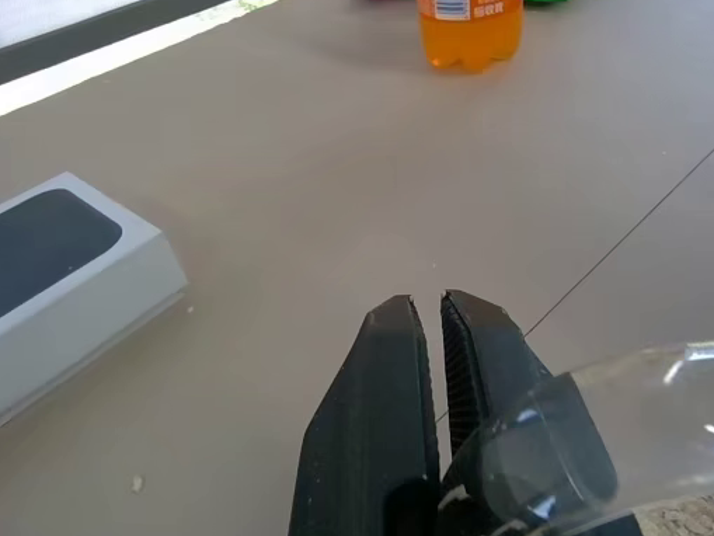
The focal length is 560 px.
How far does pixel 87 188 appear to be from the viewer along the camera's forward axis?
0.239m

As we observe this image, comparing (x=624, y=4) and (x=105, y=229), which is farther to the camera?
(x=624, y=4)

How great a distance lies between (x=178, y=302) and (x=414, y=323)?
0.522 feet

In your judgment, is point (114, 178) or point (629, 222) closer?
point (629, 222)

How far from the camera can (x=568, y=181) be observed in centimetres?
23.8

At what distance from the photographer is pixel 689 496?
0.116m

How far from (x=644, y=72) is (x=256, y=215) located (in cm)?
22.5

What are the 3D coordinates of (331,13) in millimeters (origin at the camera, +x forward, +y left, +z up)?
(444, 20, 205)

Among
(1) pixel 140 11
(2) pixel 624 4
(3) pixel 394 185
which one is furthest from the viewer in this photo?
(1) pixel 140 11

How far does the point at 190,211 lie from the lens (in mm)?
265

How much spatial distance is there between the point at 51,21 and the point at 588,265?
1.750 feet

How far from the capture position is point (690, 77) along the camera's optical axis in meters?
0.286

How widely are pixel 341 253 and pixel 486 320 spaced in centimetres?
14.6

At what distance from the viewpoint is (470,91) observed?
1.015ft

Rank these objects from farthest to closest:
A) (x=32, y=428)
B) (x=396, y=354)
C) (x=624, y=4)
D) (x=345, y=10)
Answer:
(x=345, y=10)
(x=624, y=4)
(x=32, y=428)
(x=396, y=354)

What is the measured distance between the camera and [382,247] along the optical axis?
22.3 centimetres

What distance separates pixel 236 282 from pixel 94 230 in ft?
0.186

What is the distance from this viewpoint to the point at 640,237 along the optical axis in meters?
0.206

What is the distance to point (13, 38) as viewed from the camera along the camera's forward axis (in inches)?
19.66

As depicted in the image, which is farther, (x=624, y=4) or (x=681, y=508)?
(x=624, y=4)

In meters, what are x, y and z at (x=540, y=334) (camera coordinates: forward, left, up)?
(0.179, -0.060, -0.022)

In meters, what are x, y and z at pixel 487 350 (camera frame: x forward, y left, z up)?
(0.075, -0.018, -0.011)

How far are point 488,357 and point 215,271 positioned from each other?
0.174 metres
